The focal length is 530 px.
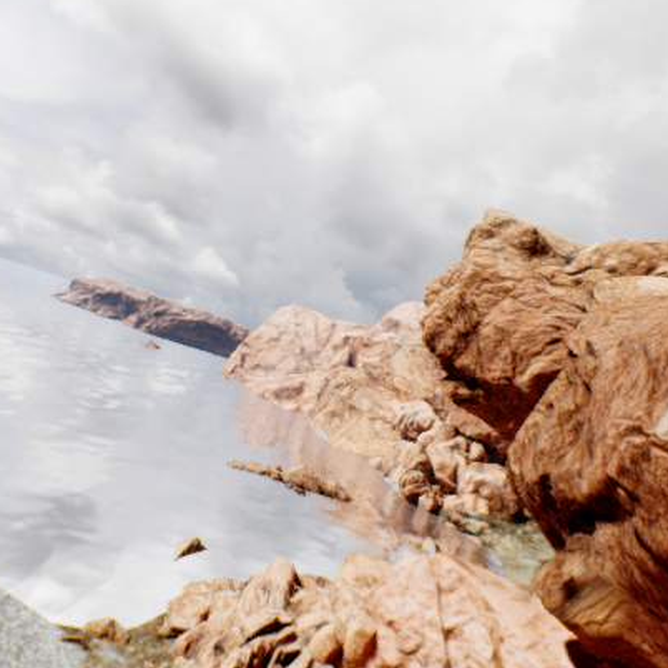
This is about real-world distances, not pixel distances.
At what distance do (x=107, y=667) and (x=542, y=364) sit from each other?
4078cm

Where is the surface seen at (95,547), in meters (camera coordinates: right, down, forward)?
(-17.76, 15.51, 39.52)

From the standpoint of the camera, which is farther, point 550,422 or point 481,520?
point 481,520

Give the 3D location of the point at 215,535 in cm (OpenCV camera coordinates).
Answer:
(-1099, 1778, 4924)

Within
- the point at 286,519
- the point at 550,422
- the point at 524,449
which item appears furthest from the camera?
the point at 286,519

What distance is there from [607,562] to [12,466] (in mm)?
47435

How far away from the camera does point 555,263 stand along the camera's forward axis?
66601 mm

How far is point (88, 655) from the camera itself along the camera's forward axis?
92.6 feet

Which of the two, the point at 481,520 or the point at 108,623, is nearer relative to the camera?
the point at 108,623

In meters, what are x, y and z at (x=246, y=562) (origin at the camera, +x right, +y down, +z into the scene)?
(-7.64, 18.77, 46.48)

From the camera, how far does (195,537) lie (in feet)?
148

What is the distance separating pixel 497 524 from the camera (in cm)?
8303

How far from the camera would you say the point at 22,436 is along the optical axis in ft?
181

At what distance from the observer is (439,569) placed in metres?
29.0

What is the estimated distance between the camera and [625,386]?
781 inches

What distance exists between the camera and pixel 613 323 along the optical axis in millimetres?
25623

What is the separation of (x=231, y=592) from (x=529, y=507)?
18.4 metres

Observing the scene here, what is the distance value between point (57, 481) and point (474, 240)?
54984 millimetres

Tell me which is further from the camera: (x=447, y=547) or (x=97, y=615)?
(x=447, y=547)

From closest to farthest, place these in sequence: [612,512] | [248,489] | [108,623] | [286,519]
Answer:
1. [612,512]
2. [108,623]
3. [286,519]
4. [248,489]

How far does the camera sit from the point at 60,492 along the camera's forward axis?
4573 centimetres

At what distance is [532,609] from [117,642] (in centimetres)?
2181

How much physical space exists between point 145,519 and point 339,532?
23.2m
